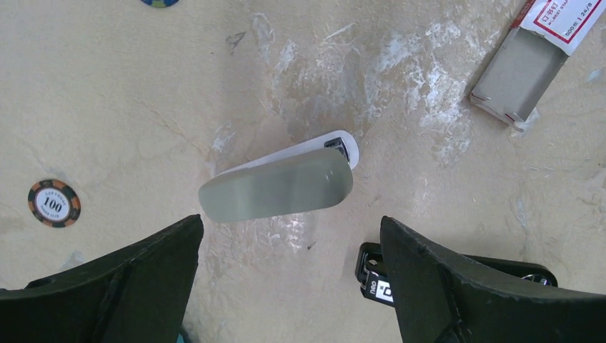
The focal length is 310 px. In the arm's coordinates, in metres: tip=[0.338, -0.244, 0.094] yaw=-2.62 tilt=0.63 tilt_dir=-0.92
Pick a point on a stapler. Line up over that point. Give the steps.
Stapler: at (279, 187)
Where the gripper would land: (294, 215)
Offset right in the picture ≈ -0.008 m
Offset up in the picture ≈ 0.015 m
Picture right, in the arm's axes = (cos(yaw), sin(yaw)) = (cos(-2.62), sin(-2.62)) = (-0.867, -0.498)
Picture up, in the arm's axes = (-sin(yaw), cos(yaw)) = (0.498, -0.867)
Move = offset right * picture right + offset up * picture up = -0.008 * (-0.867, -0.498) + 0.015 * (0.498, -0.867) = (0.014, -0.009) m
Target = tip + move = (0.338, -0.244) + (0.014, -0.009) = (0.352, -0.253) m
Length of the move = sqrt(0.014^2 + (-0.009)^2) = 0.017 m
Lined up to begin with (within 0.02 m)? 0.017 < 0.02, so yes
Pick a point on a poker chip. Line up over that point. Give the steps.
Poker chip: at (53, 204)
Where the gripper would land: (294, 215)
Offset right in the picture ≈ -0.199 m
Offset up in the picture ≈ -0.022 m (measured parallel to the ground, though from here the point appears above the landing spot)
Picture right, in the arm's axes = (cos(yaw), sin(yaw)) = (cos(-2.62), sin(-2.62)) = (-0.867, -0.498)
Picture up, in the arm's axes = (-sin(yaw), cos(yaw)) = (0.498, -0.867)
Move = offset right * picture right + offset up * picture up = -0.199 * (-0.867, -0.498) + (-0.022) * (0.498, -0.867) = (0.162, 0.118) m
Target = tip + move = (0.338, -0.244) + (0.162, 0.118) = (0.500, -0.126) m
Length of the move = sqrt(0.162^2 + 0.118^2) = 0.200 m
Lined up to begin with (within 0.02 m)? 0.200 >= 0.02, so no
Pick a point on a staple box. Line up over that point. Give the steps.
Staple box: at (532, 61)
Where the gripper would land: (294, 215)
Offset right in the picture ≈ 0.144 m
Offset up in the picture ≈ 0.086 m
Picture right, in the arm's axes = (cos(yaw), sin(yaw)) = (cos(-2.62), sin(-2.62)) = (-0.867, -0.498)
Picture up, in the arm's axes = (-sin(yaw), cos(yaw)) = (0.498, -0.867)
Move = offset right * picture right + offset up * picture up = 0.144 * (-0.867, -0.498) + 0.086 * (0.498, -0.867) = (-0.082, -0.146) m
Target = tip + move = (0.338, -0.244) + (-0.082, -0.146) = (0.256, -0.390) m
Length of the move = sqrt((-0.082)^2 + (-0.146)^2) = 0.167 m
Lined up to begin with (within 0.02 m)? 0.167 >= 0.02, so no
